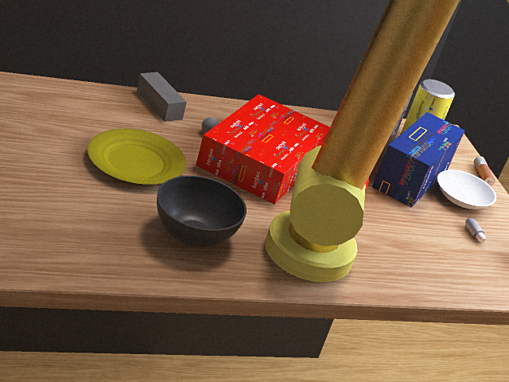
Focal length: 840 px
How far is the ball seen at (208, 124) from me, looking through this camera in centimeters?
144

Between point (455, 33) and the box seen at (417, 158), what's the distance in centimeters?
142

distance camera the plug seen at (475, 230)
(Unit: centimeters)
138

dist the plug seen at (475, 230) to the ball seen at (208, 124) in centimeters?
48

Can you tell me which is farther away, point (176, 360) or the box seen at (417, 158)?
point (176, 360)

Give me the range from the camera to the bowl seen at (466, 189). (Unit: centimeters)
151

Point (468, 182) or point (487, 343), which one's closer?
point (468, 182)

